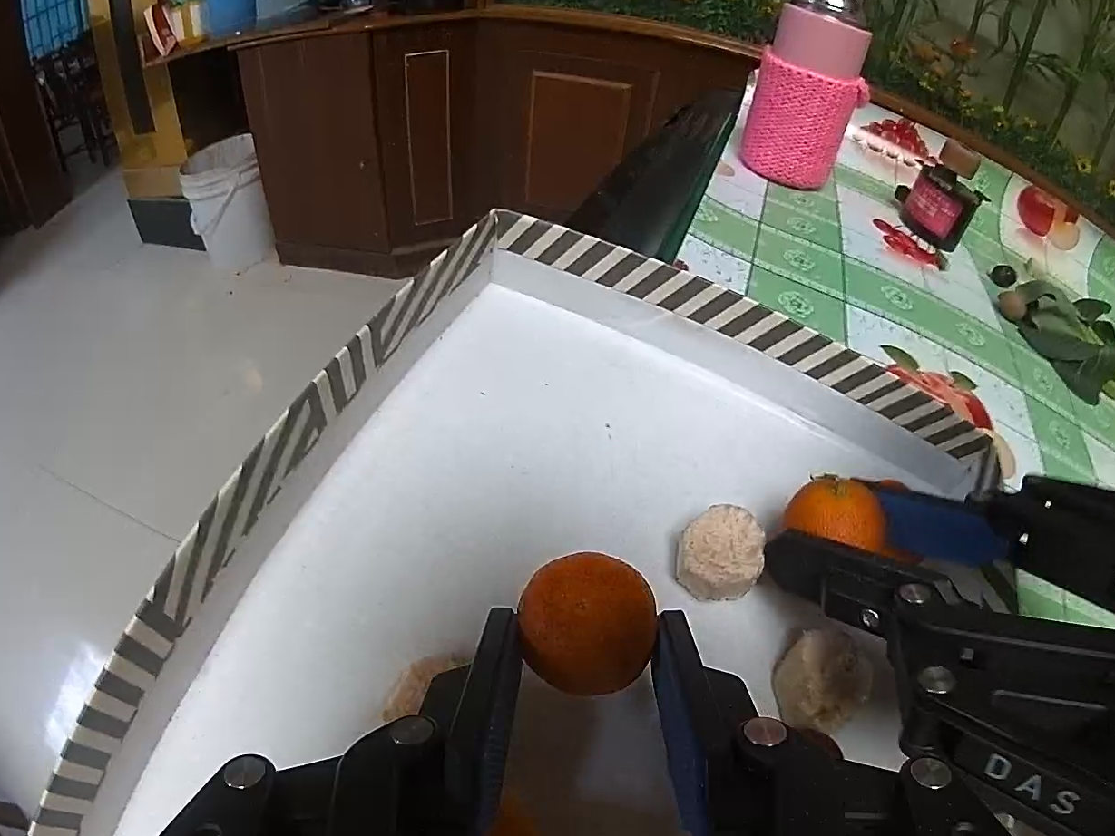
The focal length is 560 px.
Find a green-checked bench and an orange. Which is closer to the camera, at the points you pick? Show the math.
Green-checked bench: pixel (863, 285), depth ≈ 29.5 cm
Orange: pixel (588, 621), depth ≈ 11.0 cm
Comparison: 11.0 < 29.5
Answer: orange
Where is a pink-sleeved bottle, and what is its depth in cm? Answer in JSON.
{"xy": [814, 98], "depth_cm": 29.5}
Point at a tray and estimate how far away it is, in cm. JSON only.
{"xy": [300, 439], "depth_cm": 13.7}
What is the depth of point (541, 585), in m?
0.115
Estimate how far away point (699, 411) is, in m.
0.202
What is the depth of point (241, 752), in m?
0.115
